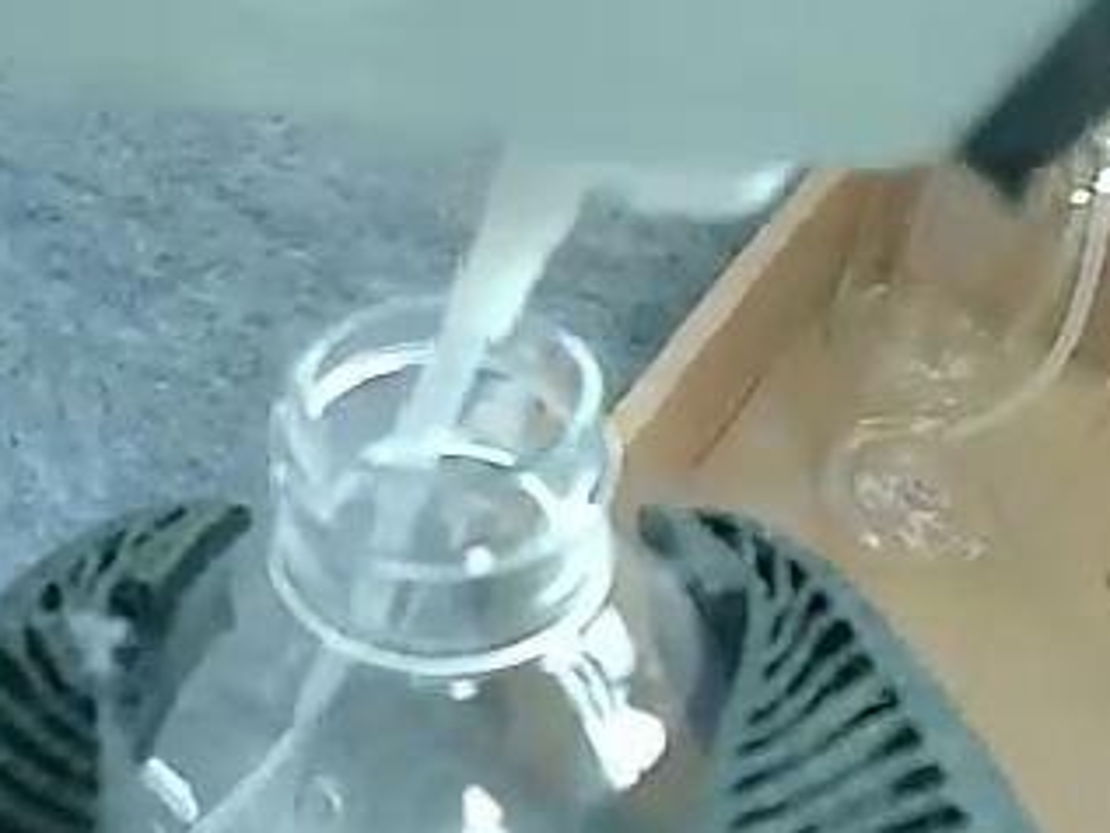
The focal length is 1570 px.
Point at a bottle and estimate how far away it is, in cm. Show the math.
Position in the image: (411, 799)
Edge pixels: (180, 682), (695, 682)
Span in the image = 695 − 180 = 515 px
Real span ≈ 3.3 cm
Depth = focal length × real span / span in the image = 1570 × 3.3 / 515 = 10.1 cm
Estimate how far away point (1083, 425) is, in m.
0.317
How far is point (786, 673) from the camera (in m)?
0.098
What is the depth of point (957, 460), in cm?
30.6
